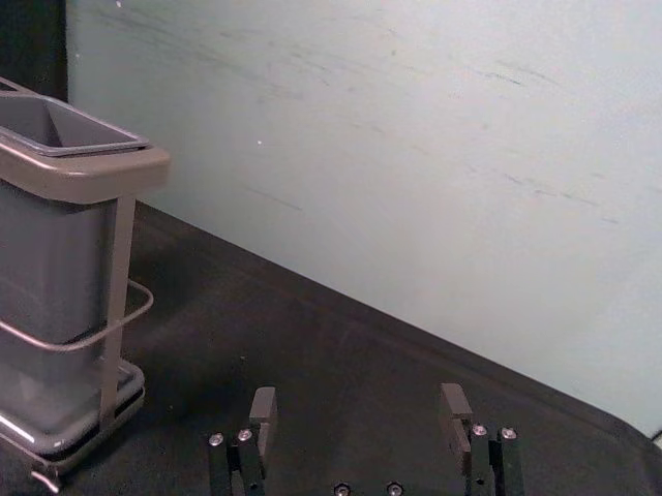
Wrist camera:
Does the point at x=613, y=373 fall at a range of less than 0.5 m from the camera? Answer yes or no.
no

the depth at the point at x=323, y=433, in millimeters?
278 mm

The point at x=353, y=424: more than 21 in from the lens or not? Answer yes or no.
no

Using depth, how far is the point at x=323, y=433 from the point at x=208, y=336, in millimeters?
117 mm

